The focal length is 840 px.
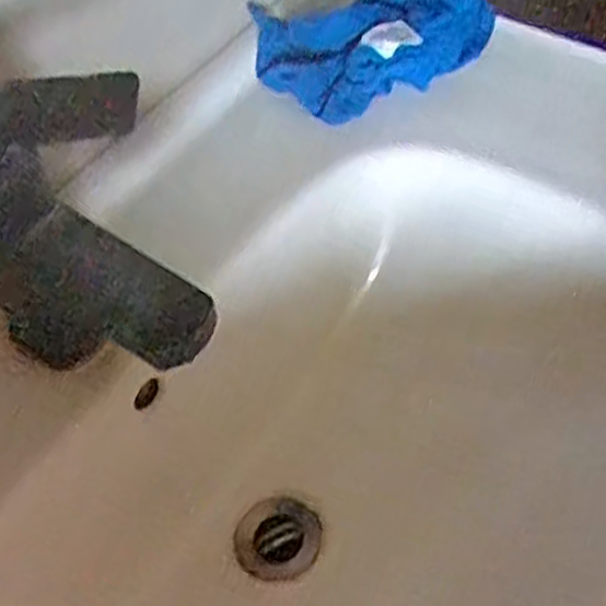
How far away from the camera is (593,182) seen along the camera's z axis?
2.096ft

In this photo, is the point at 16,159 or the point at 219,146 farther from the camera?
the point at 219,146

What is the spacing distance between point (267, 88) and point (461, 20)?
0.499 feet

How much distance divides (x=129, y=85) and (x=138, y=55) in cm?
27.5

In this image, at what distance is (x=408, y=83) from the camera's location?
2.057 ft

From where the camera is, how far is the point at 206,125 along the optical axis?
26.07 inches

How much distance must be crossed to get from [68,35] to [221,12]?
11.9cm

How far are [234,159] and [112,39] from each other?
0.13 meters

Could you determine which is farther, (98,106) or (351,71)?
(351,71)

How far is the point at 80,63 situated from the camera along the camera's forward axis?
0.66 m

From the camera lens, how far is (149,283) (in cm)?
41.6

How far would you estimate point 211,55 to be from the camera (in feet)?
2.13

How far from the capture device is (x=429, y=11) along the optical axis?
62.8 cm

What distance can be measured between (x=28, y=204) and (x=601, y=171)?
1.377 feet

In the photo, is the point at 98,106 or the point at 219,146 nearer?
the point at 98,106

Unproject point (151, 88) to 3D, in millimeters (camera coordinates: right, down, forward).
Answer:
(-118, -167, 661)

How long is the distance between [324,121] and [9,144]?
0.927ft

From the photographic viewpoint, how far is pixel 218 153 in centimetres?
66.6

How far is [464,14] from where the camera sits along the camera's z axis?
0.63 metres

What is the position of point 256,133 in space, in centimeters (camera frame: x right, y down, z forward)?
(-3.5, -12.9, 64.3)

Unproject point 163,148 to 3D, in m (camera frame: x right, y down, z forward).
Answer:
(-0.112, -0.124, 0.680)
